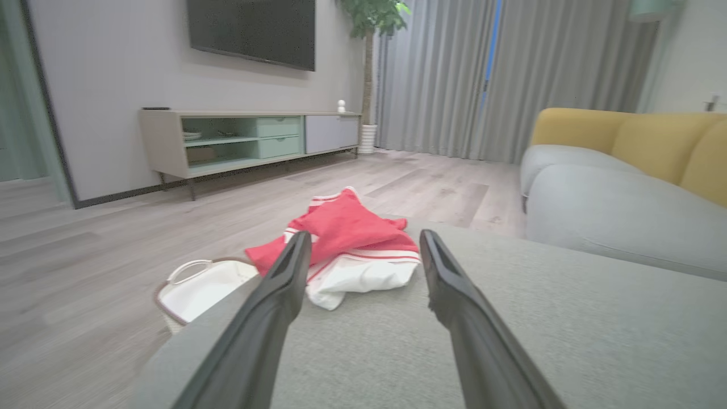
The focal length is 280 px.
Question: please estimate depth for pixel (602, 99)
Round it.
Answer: Roughly 2.8 m.

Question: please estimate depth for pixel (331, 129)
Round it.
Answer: Roughly 2.6 m.

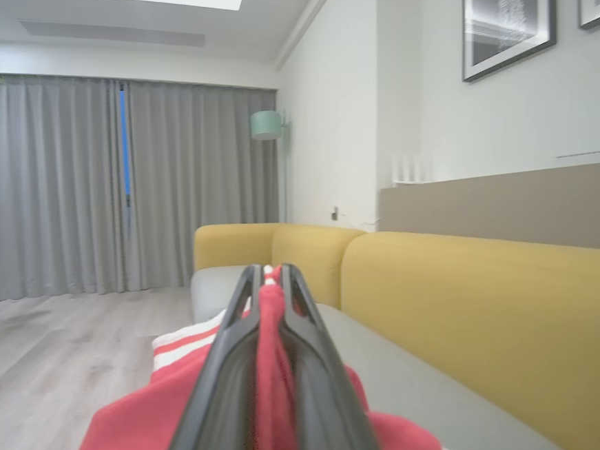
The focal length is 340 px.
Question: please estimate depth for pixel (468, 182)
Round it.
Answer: Roughly 1.3 m.

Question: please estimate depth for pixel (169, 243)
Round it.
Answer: Roughly 3.3 m.

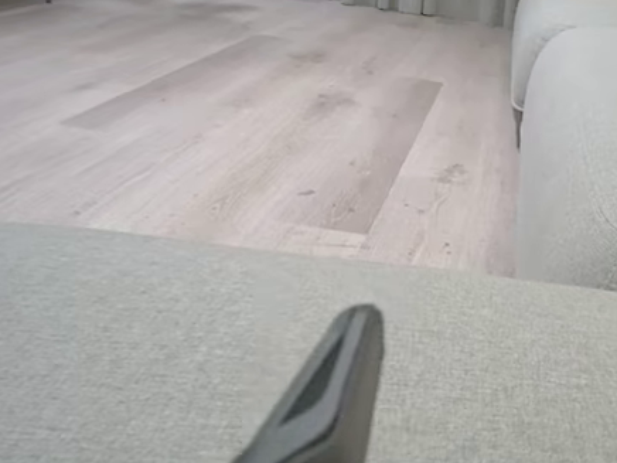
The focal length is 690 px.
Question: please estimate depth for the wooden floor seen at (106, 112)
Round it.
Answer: Roughly 1.8 m.

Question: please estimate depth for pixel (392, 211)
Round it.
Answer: Roughly 1.3 m.

